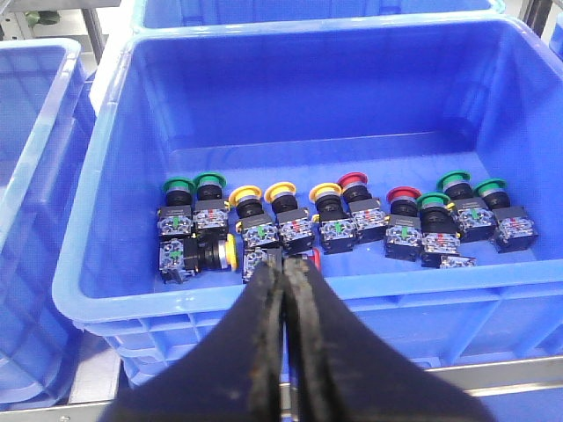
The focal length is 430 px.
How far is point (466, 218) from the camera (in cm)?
45.2
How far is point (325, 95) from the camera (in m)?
0.52
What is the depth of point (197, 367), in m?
0.07
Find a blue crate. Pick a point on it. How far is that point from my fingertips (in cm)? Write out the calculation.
Where the fingertips would meet: pixel (280, 316), depth ≈ 11.6 cm
Blue crate: pixel (46, 113), depth ≈ 36.9 cm
Forward = object depth - fingertip depth = 36.9 - 11.6 = 25.3 cm
Right of the fingertips ≈ -19.9 cm
Down from the fingertips ≈ -10.0 cm
Total distance = √(forward² + right² + down²) = √(25.3² + (-19.9)² + (-10.0)²) = 33.7 cm
